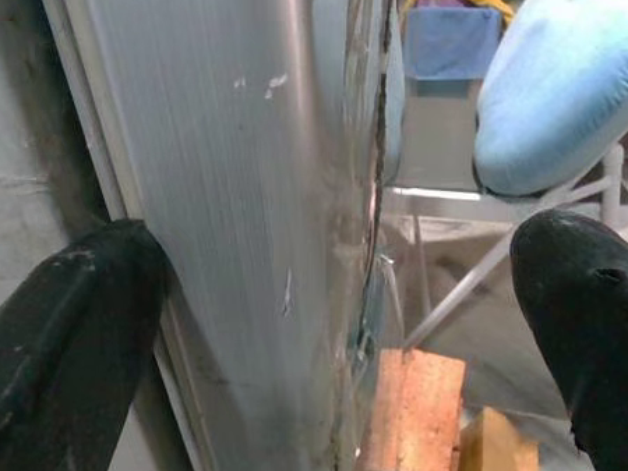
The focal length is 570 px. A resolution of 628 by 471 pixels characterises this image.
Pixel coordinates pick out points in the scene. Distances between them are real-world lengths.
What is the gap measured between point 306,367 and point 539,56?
0.805m

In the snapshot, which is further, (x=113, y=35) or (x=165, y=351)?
(x=165, y=351)

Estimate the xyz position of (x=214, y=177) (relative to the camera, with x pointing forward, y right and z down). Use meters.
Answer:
(0.082, -0.014, -0.008)

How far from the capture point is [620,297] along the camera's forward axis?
76 millimetres

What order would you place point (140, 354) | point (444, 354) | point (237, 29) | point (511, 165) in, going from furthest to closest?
1. point (444, 354)
2. point (511, 165)
3. point (140, 354)
4. point (237, 29)

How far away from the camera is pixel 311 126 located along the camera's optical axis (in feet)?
0.265

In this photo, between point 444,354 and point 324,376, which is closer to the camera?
point 324,376

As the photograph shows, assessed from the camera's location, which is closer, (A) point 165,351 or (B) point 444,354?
(A) point 165,351

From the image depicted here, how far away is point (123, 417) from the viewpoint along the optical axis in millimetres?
86

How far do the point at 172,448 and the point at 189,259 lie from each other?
0.184 feet

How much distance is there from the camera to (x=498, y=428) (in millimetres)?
866

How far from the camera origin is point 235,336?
9.9cm

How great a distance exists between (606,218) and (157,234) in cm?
81.6

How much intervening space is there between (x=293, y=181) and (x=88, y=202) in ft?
0.110

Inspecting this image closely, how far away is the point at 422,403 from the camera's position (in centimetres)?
76.4

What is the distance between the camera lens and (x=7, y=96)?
0.252ft

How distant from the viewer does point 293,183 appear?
0.083 m

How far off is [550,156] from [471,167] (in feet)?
0.500

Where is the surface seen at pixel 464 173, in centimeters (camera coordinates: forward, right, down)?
(83.2, 22.0, -9.1)

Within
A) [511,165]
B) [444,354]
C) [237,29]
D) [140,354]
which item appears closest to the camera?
[237,29]

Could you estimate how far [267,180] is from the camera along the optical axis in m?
0.082

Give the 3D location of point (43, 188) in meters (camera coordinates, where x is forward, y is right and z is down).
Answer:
(0.084, -0.040, -0.007)

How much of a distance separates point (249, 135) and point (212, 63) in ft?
0.035
